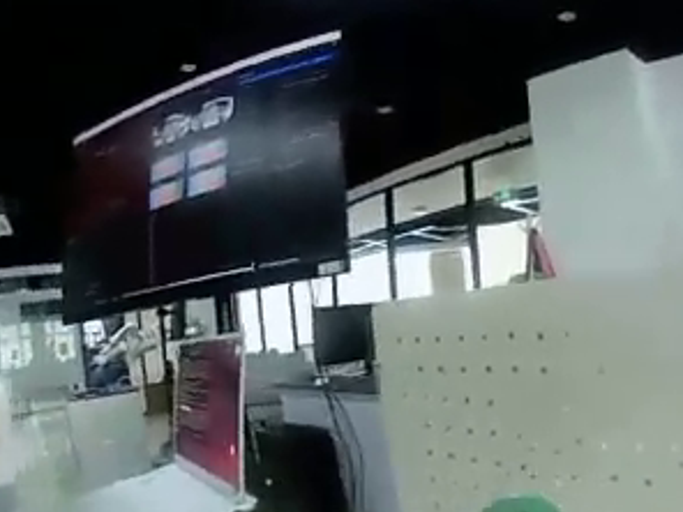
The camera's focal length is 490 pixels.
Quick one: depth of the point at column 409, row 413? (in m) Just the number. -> 0.434
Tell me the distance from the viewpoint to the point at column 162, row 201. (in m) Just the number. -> 0.756
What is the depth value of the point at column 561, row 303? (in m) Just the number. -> 0.304
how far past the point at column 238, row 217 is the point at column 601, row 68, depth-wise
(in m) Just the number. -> 1.844
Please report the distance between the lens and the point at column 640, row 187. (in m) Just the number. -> 2.318
